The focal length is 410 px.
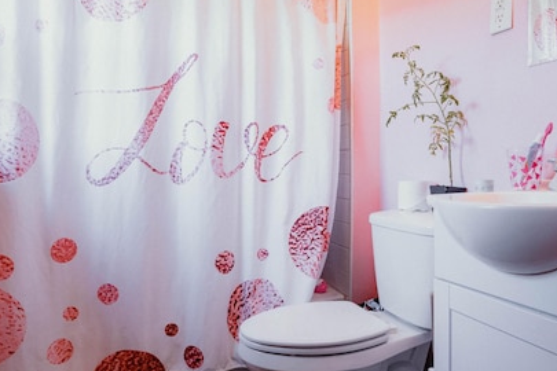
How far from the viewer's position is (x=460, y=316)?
94 cm

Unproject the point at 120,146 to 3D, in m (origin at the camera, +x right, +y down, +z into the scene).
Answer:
(-0.58, -0.14, 1.49)

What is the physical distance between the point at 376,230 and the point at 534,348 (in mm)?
625

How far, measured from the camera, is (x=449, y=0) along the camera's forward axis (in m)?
1.45

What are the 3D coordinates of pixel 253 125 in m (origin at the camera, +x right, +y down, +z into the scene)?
(-0.10, -0.24, 1.63)

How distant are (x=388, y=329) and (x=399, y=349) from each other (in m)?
0.06

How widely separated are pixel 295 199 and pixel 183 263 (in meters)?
0.51

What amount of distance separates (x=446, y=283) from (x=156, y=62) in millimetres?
1213

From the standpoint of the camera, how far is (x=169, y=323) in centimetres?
157

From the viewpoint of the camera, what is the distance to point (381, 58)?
6.00ft

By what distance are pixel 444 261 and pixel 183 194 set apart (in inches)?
37.9

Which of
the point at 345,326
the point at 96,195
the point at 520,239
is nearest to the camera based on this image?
the point at 520,239

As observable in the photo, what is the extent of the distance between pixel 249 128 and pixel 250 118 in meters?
0.04

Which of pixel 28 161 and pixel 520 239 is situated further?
pixel 28 161

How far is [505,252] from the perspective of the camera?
736 mm

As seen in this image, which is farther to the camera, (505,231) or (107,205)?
(107,205)

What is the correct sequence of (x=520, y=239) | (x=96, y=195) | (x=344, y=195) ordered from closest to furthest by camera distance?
(x=520, y=239) → (x=96, y=195) → (x=344, y=195)

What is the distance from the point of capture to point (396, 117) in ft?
5.66

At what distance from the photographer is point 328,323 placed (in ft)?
4.15

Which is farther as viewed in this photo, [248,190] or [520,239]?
[248,190]

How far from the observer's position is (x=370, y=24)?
6.00ft

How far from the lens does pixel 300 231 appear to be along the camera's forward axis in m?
1.69

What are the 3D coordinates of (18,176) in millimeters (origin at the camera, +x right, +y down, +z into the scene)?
(-896, -30, 1403)
